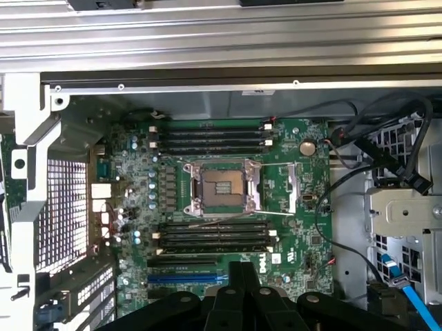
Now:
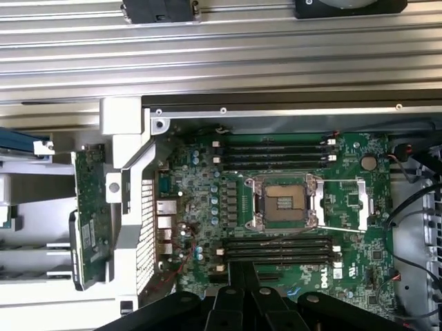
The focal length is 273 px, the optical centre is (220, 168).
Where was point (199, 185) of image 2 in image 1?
[138, 171]
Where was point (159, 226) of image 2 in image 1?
[94, 210]
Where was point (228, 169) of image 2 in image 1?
[167, 154]
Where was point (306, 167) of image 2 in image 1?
[245, 152]
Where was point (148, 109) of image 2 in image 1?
[48, 86]
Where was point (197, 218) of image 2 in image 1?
[136, 203]
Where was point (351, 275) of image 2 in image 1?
[289, 260]
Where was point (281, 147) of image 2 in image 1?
[220, 132]
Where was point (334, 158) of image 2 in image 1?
[270, 143]
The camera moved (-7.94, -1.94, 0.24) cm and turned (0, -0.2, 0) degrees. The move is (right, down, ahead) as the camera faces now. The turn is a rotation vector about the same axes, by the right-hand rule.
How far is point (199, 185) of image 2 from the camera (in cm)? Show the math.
Same point in image 1: (138, 171)
Lens distortion: small
Without the rotation = (138, 171) rotated by (0, 0.2, 0) degrees = (139, 171)
Disparity in x = 139 - 199 = -60 px
Pixels from centre = 139 - 220 = -81 px
Depth = (focal length · move right - pixels from centre · move ahead) / disparity = (273 · (-7.94) - (-81) · 0.24) / (-60) = (-2167.62 - (-19.44)) / (-60) = -2148.18 / (-60) = 35.8 cm
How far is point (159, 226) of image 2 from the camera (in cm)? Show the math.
Same point in image 1: (94, 210)
Lens distortion: small
Without the rotation = (94, 210) rotated by (0, 0.2, 0) degrees = (95, 210)
Disparity in x = 95 - 159 = -64 px
Pixels from centre = 95 - 220 = -125 px
Depth = (focal length · move right - pixels from centre · move ahead) / disparity = (273 · (-7.94) - (-125) · 0.24) / (-64) = (-2167.62 - (-30)) / (-64) = -2137.62 / (-64) = 33.4 cm
